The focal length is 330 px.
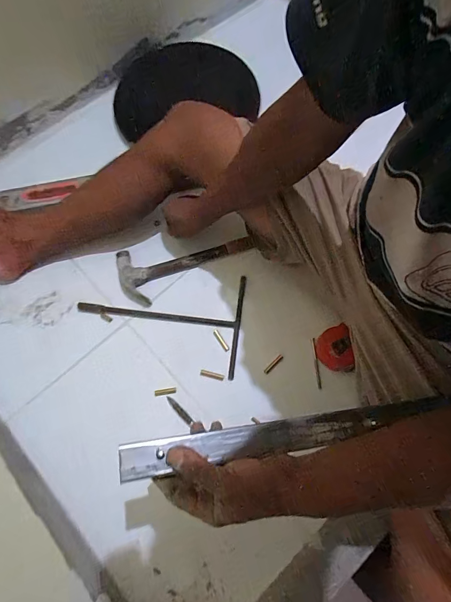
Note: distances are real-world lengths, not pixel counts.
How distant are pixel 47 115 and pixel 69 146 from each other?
0.376ft

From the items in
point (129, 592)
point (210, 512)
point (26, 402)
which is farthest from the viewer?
point (26, 402)

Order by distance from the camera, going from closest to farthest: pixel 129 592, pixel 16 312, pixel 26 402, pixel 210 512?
1. pixel 210 512
2. pixel 129 592
3. pixel 26 402
4. pixel 16 312

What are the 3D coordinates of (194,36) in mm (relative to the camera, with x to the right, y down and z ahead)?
(-81, -702, 886)

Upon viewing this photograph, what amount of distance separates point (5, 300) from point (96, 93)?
1.751 ft

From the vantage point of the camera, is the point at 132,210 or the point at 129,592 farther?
the point at 132,210

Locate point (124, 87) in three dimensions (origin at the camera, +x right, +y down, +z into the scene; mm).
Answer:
(-241, -509, 797)

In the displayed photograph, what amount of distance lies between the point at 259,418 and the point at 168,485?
0.256 m

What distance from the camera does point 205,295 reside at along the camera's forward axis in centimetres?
63.5

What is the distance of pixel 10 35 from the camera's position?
0.591m

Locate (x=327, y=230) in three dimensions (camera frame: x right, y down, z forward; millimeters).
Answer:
(157, -109, 515)

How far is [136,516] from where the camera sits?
52.3 cm

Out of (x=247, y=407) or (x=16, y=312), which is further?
(x=16, y=312)

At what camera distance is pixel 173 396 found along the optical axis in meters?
0.575

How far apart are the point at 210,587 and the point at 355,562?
0.215 meters

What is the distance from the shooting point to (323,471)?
1.130 feet

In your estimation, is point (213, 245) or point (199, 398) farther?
point (213, 245)

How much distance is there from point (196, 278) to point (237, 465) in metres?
0.382

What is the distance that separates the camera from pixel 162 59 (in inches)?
31.00

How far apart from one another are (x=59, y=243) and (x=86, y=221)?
0.225ft

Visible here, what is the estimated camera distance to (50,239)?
2.120ft

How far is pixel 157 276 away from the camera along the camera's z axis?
0.650 metres

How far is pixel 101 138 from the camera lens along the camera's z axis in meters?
0.923
